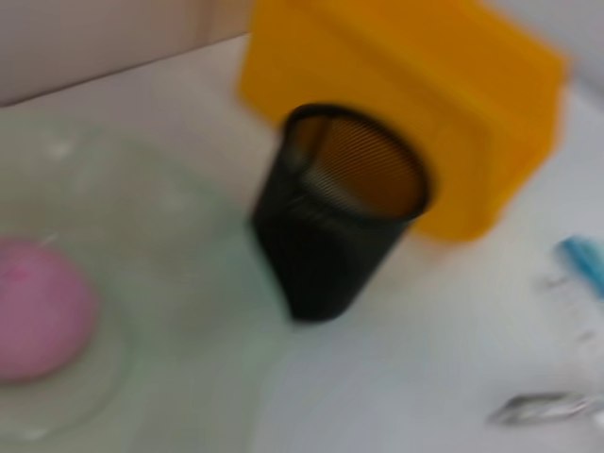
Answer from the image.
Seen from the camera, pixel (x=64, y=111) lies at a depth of thirty-nine centimetres.
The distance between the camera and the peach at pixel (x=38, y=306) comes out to twenty-six centimetres.
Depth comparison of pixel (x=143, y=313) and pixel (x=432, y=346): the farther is pixel (x=432, y=346).
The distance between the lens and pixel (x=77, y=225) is thirty-one centimetres.
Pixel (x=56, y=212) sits thirty-one centimetres from the camera.
